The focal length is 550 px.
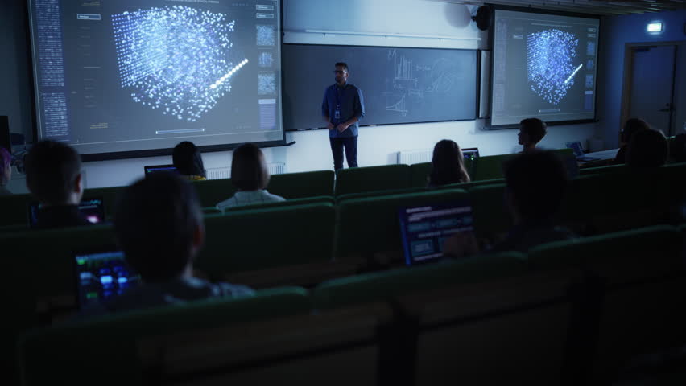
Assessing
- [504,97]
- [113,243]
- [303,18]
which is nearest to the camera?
[113,243]

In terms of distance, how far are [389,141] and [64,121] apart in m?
4.24

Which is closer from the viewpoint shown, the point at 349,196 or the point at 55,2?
the point at 349,196

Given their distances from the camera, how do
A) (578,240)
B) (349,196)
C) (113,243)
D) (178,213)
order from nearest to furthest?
(178,213)
(578,240)
(113,243)
(349,196)

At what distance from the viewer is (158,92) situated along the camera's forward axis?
5.87 meters

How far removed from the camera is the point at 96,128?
5.55 metres

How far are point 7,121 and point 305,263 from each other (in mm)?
3599

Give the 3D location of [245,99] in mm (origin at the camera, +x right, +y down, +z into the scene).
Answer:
(-1146, -1108, 6512)

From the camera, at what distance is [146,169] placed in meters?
4.46

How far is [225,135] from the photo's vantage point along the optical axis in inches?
254

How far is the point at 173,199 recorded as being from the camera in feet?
4.42

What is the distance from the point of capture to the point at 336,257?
2.74 metres

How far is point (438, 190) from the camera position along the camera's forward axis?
3045mm

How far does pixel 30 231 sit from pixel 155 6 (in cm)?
415

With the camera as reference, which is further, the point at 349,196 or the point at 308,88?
the point at 308,88

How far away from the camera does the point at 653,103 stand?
10008mm

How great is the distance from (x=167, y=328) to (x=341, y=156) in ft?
19.3

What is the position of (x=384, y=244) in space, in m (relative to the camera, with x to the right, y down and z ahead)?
(0.21, 0.26, 2.76)

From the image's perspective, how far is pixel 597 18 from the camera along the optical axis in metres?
10.1

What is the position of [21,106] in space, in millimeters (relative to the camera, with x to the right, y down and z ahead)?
(-3053, -822, 5230)

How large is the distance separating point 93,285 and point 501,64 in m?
8.08

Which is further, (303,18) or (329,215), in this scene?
(303,18)

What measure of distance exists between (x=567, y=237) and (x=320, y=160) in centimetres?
551
